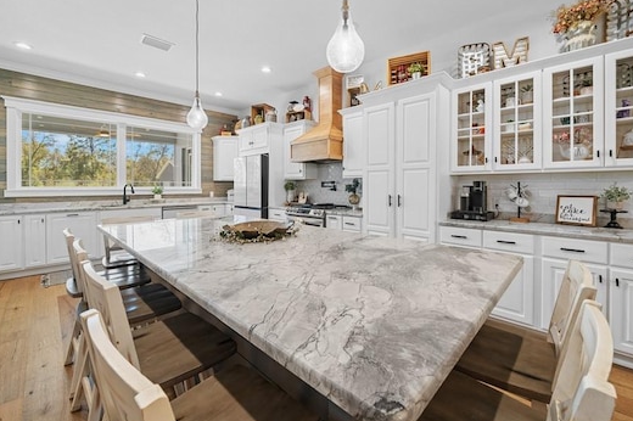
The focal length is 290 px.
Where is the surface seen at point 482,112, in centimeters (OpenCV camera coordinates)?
(164, -98, 282)

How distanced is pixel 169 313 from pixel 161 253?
15.5 inches

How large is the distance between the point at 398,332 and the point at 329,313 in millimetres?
184

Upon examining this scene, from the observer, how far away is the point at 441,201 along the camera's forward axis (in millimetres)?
2904

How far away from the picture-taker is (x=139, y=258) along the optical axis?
1372 millimetres

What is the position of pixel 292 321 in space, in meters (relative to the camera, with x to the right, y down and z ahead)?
(-0.06, 0.27, 0.75)

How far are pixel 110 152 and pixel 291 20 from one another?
3.90 meters

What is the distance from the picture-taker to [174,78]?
4.44 meters

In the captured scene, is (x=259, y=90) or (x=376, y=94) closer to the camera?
(x=376, y=94)

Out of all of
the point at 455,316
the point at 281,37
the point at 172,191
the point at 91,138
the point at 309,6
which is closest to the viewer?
the point at 455,316

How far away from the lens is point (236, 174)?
535 centimetres

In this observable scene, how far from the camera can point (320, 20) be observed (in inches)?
113

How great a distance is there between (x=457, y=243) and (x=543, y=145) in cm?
112

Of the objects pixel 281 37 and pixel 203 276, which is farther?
pixel 281 37

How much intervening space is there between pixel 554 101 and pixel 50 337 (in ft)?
15.2

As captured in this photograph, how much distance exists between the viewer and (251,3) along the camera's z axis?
8.51 feet

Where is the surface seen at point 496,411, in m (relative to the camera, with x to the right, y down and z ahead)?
(0.52, 0.57, 0.88)

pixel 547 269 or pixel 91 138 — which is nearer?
pixel 547 269

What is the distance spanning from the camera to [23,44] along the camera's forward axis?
10.9 ft

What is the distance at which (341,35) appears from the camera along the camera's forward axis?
158 cm

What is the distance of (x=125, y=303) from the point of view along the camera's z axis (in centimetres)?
158

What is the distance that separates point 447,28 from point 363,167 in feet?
5.73

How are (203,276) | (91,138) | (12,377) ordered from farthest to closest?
(91,138)
(12,377)
(203,276)
